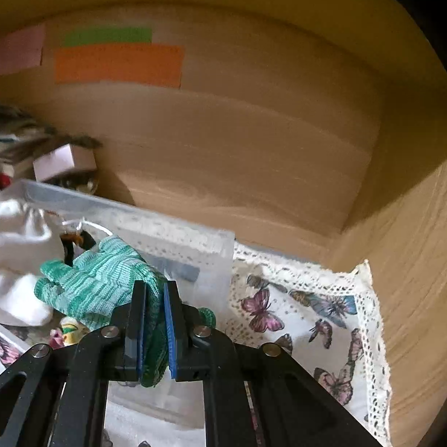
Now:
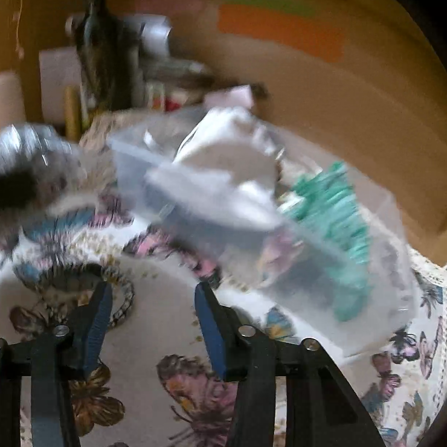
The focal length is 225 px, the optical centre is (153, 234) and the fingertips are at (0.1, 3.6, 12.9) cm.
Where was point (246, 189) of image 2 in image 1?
[22, 285]
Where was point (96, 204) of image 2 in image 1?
out of view
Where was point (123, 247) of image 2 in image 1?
out of view
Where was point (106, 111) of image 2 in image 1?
out of view
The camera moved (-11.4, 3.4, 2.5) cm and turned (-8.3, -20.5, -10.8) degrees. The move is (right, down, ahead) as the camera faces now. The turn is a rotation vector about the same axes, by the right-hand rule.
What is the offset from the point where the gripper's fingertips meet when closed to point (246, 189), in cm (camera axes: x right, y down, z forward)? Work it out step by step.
Same point in image 1: (22, 285)
Lens distortion: too large to triangulate
Depth by eye ≈ 15.2 cm
Right of the camera ≈ 6.9 cm
Down from the camera ≈ -3.3 cm
Offset = (right, down, depth) − fingertips = (6.9, -3.3, 15.2) − (0.1, 3.6, 12.9) = (6.8, -6.9, 2.3) cm
Would closing now pinch that exact spot? no
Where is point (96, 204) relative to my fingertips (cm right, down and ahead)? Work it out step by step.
Same point in image 1: out of view, so can't triangulate
Depth by eye ≈ 20.4 cm
Right of the camera = (x − centre x) × depth ÷ focal length = (96 − 153) × 20.4 ÷ 225 = -5.2 cm
Down from the camera = (y − centre y) × depth ÷ focal length = (204 − 234) × 20.4 ÷ 225 = -2.7 cm
Offset = (right, down, depth) − fingertips = (-5.2, -2.7, 20.4) − (0.1, 3.6, 12.9) = (-5.3, -6.3, 7.5) cm
Would closing now pinch that exact spot? no
